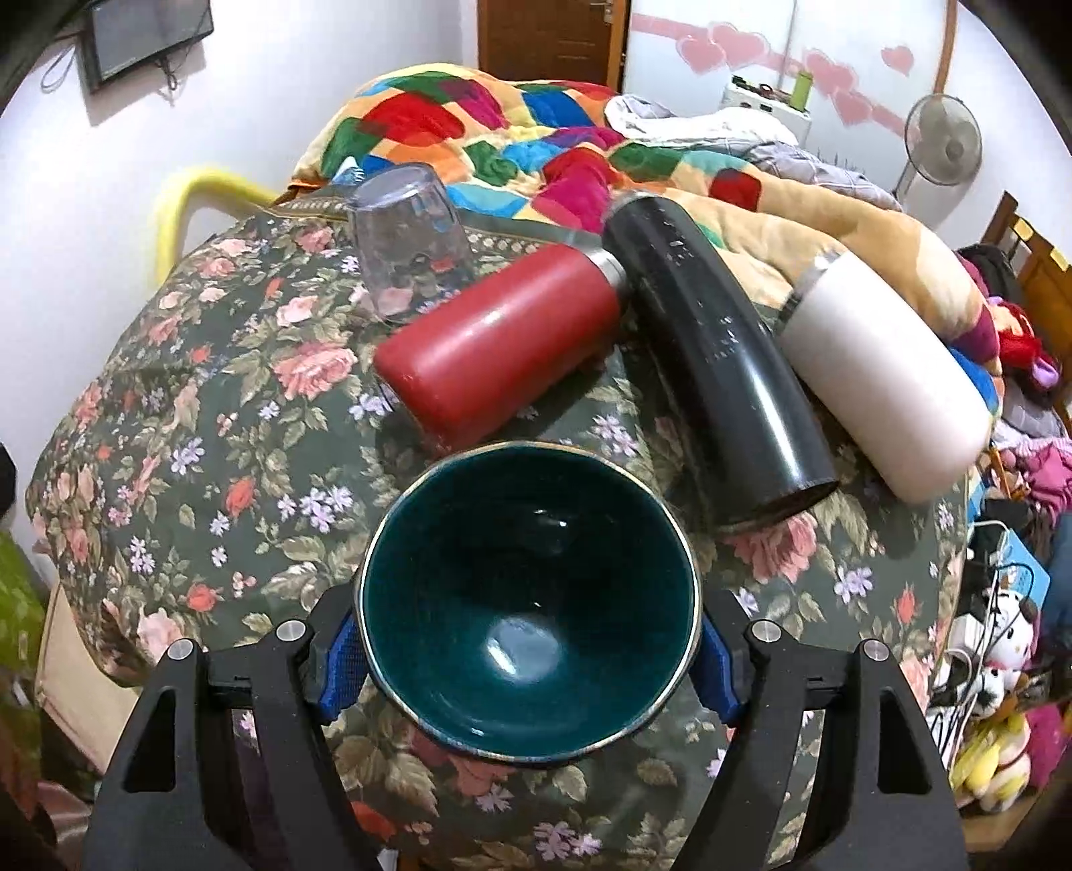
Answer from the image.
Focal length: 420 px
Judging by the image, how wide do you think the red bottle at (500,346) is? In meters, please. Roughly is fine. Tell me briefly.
Around 0.06 m across.
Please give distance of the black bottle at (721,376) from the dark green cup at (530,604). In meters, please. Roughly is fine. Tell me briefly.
Roughly 0.11 m.
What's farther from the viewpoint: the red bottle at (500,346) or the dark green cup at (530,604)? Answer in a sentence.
The red bottle sits farther back.
